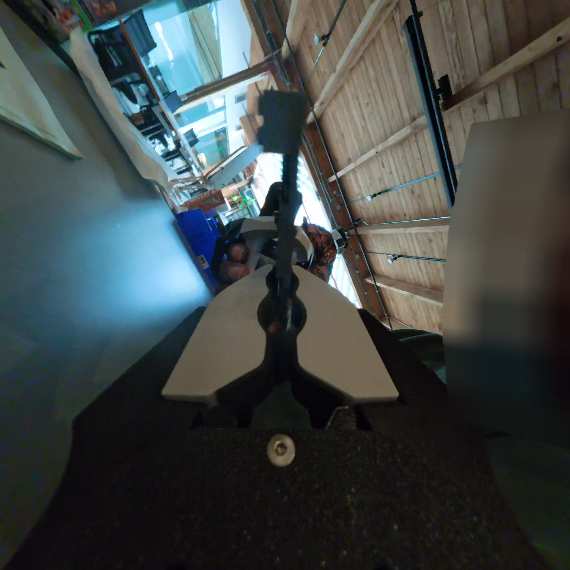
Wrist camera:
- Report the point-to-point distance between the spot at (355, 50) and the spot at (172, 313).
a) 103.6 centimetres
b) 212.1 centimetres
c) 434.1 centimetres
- c)
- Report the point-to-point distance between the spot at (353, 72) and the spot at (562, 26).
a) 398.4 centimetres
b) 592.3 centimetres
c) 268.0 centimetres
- c)
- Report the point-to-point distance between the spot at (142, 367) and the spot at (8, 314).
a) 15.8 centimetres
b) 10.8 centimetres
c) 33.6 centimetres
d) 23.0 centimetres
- b)
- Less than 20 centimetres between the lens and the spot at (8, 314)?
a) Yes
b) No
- a)
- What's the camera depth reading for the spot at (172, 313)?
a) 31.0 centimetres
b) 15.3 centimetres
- a)
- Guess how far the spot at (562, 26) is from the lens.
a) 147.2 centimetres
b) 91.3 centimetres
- a)
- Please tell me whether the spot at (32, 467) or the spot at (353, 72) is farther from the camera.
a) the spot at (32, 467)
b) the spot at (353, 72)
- b)
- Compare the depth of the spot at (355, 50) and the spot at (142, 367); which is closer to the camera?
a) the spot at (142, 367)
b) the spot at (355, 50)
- a)
